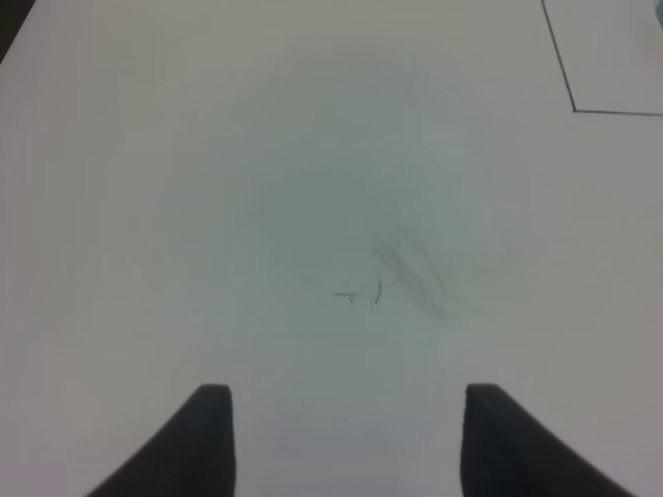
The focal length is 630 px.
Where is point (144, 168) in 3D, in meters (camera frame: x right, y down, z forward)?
(-0.138, -0.057, 0.469)

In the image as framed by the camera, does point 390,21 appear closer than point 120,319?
No

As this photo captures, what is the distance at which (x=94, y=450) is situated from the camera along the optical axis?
0.353m

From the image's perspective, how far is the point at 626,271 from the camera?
42.2cm

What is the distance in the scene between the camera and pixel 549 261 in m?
0.426

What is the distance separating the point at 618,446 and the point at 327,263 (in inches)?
8.00

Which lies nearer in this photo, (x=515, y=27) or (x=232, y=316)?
(x=232, y=316)

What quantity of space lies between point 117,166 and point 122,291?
4.29 inches

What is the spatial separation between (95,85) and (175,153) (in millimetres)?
104

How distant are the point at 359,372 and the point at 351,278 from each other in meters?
0.066

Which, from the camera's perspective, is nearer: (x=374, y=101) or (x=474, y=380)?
(x=474, y=380)

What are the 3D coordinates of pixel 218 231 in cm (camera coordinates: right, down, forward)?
(-7.8, -0.9, 43.7)

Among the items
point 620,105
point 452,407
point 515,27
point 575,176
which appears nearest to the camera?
point 452,407

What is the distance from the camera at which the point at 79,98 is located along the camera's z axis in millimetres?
508

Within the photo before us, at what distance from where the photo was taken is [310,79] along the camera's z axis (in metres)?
0.525

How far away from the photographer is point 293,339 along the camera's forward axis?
392 millimetres

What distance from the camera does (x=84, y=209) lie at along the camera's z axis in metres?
0.446

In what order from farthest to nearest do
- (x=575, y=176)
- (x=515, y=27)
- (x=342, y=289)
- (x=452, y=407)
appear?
(x=515, y=27), (x=575, y=176), (x=342, y=289), (x=452, y=407)

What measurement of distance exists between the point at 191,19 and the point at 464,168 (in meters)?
0.283

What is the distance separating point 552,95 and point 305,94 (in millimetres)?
201

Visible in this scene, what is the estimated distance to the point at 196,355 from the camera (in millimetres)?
385

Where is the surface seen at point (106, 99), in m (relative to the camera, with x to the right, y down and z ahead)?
(-0.179, -0.116, 0.508)

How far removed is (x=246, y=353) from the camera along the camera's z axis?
0.386 meters
